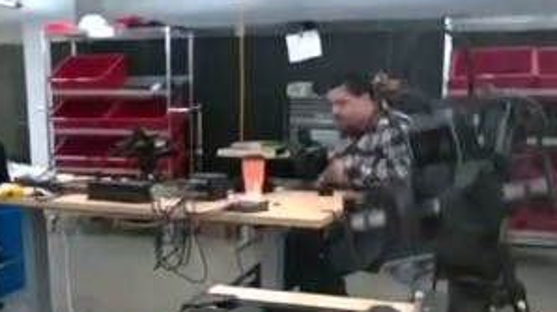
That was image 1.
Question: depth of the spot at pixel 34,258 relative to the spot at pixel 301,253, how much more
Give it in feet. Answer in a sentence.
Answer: From the viewpoint, the spot at pixel 34,258 is farther than the spot at pixel 301,253 by approximately 1.5 ft.

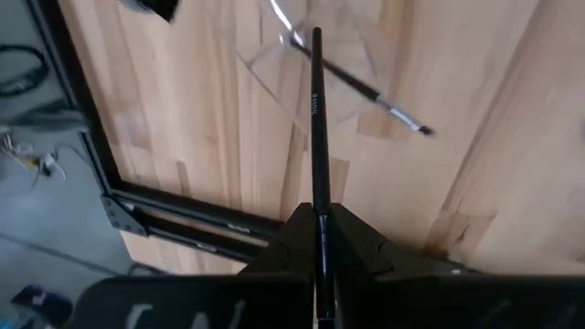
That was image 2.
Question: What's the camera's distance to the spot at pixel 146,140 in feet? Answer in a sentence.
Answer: The spot at pixel 146,140 appears at a camera distance of 1.1 ft.

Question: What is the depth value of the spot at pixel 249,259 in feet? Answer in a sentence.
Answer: The z-distance from the camera to the spot at pixel 249,259 is 1.2 ft.

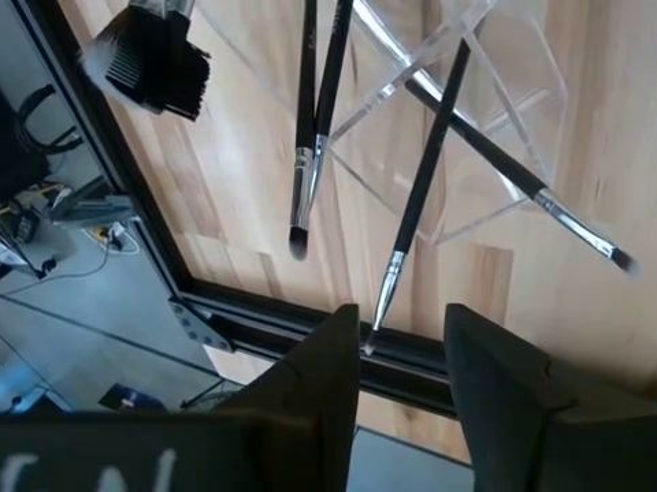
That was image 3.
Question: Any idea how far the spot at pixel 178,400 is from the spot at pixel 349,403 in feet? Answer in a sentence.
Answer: The distance separating the spot at pixel 178,400 and the spot at pixel 349,403 is roughly 12.3 ft.

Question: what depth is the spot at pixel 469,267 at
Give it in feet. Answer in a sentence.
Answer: The spot at pixel 469,267 sits 0.9 ft from the camera.

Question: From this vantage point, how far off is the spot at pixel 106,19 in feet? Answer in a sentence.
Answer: Looking through the camera, the spot at pixel 106,19 is about 0.9 ft away.

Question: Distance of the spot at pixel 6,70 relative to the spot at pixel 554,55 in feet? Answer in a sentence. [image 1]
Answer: The distance of the spot at pixel 554,55 from the spot at pixel 6,70 is about 14.6 ft.

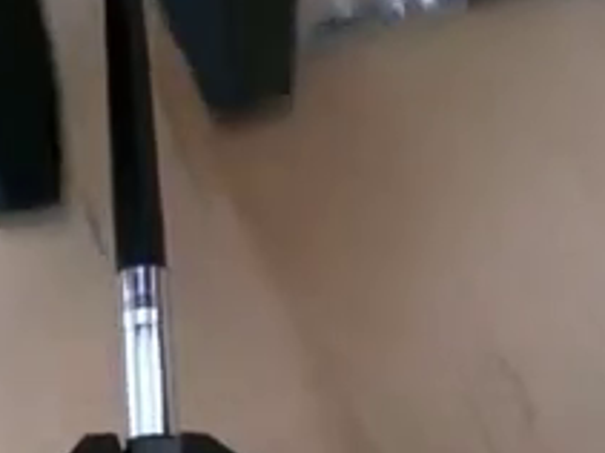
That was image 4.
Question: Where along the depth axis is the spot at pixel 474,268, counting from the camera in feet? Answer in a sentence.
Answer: Along the camera's viewing axis, the spot at pixel 474,268 is 0.4 ft out.

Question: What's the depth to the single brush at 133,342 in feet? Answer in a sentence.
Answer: The estimated depth of the single brush at 133,342 from the camera is 0.3 ft.

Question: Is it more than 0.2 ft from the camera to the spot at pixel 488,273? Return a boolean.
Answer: True

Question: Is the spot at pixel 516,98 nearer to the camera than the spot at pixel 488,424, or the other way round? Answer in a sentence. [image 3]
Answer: Comparing the spot at pixel 488,424 with the spot at pixel 516,98, the nearer to the camera is the spot at pixel 488,424.

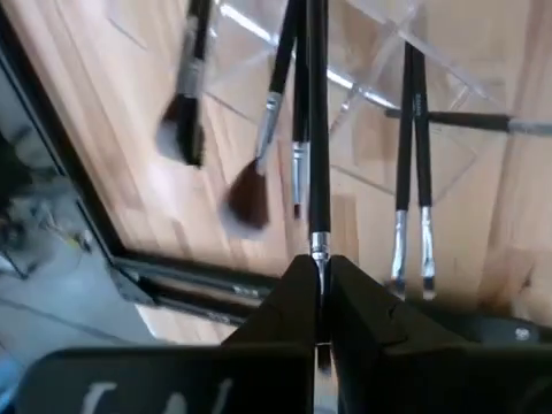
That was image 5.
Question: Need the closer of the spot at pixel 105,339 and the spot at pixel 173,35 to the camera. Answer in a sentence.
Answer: Out of the spot at pixel 105,339 and the spot at pixel 173,35, closest to the camera is the spot at pixel 173,35.

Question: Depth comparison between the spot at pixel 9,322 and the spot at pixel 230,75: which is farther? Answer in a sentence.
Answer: Of the spot at pixel 9,322 and the spot at pixel 230,75, the one sitting further away is the spot at pixel 9,322.

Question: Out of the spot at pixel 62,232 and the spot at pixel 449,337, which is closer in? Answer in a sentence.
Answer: Of the spot at pixel 449,337 and the spot at pixel 62,232, the one nearer the lens is the spot at pixel 449,337.

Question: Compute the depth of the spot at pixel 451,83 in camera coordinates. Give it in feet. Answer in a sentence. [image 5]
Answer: In camera coordinates, the spot at pixel 451,83 has a depth of 0.7 ft.

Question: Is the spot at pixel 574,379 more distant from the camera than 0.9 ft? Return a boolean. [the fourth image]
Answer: False

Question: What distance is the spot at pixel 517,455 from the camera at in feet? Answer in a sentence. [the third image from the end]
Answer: Along the camera's viewing axis, the spot at pixel 517,455 is 0.2 ft out.

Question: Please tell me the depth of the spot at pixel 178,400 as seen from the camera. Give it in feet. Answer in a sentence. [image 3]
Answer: The spot at pixel 178,400 lies at roughly 11.4 ft from the camera.

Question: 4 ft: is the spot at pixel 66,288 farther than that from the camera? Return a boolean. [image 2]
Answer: True

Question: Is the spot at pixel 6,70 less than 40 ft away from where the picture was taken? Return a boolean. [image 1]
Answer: True

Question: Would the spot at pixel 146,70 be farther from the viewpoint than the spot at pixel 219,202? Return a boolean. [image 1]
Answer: True

